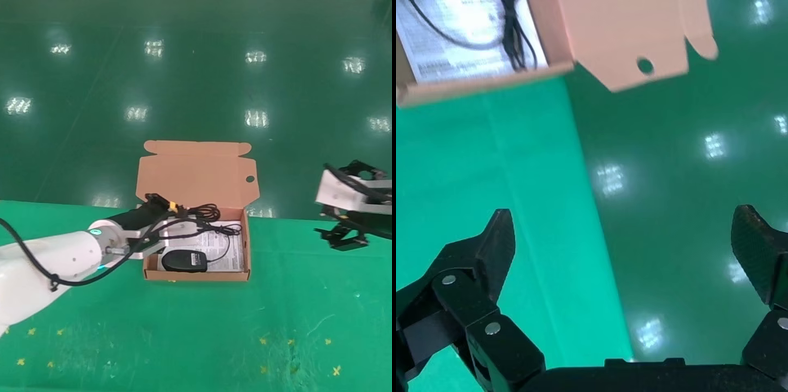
### What is the distance between the camera and the box located at (x=480, y=81)?
about 334 mm

### Check: pixel (x=678, y=123) nearer than 200 mm to camera?
nope

### Which one's further back, pixel (x=621, y=164) or pixel (x=427, y=248)?
pixel (x=621, y=164)

### How far off is pixel (x=678, y=123) from pixel (x=427, y=248)?
about 334 mm

### Roughly how far is pixel (x=714, y=232) from the box located at (x=480, y=81) in the actual scene?
about 371 mm

### How far away does pixel (x=726, y=49) sit from the point where this was shot?
about 493 mm

### So how far away from us is pixel (x=679, y=165) in this picture?
about 481 mm

